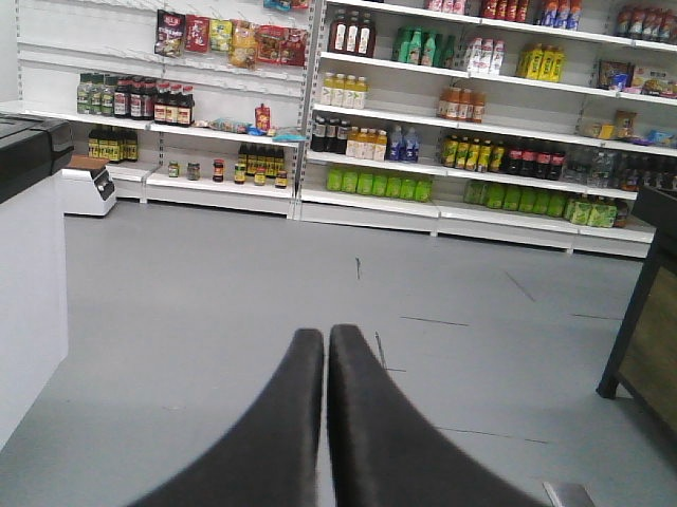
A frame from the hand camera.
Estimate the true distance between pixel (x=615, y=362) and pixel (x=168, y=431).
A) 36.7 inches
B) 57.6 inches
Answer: B)
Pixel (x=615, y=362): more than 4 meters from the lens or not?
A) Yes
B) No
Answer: B)
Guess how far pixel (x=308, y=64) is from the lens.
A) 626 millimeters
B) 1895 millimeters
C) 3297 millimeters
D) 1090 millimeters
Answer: C)
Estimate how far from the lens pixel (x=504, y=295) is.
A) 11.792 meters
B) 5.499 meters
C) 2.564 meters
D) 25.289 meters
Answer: C)
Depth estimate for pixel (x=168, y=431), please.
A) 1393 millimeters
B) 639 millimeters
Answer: A)
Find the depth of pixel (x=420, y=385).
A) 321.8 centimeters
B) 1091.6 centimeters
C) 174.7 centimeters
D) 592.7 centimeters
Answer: C)
